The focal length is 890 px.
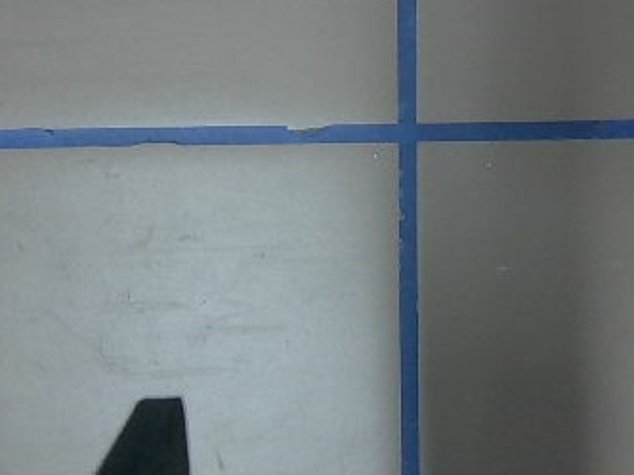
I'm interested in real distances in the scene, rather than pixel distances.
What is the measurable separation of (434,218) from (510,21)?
11.1 cm

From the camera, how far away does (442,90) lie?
465 millimetres

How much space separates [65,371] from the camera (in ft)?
1.66

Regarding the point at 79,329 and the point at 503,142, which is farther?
the point at 79,329

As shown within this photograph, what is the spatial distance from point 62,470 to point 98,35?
0.24m

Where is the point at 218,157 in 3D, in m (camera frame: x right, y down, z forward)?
(-0.052, -0.043, 0.480)

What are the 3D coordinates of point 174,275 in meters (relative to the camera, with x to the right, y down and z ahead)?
(-0.076, 0.020, 0.492)

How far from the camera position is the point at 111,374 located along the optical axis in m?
0.50

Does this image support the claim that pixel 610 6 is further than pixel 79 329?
No

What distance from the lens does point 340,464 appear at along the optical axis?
0.50 meters

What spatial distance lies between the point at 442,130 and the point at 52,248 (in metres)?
0.22

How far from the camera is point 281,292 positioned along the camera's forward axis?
48.9cm

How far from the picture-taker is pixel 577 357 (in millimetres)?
482

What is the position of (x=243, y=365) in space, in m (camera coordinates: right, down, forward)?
(-0.040, 0.070, 0.497)

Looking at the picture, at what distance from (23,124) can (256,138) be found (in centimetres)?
12.4

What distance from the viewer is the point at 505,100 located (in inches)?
18.23

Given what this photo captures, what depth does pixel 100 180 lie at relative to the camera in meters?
0.49

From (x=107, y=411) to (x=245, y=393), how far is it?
0.08 meters

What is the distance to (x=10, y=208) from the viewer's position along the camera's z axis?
0.49m

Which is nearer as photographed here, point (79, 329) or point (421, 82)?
point (421, 82)

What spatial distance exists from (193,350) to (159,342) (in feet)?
0.06
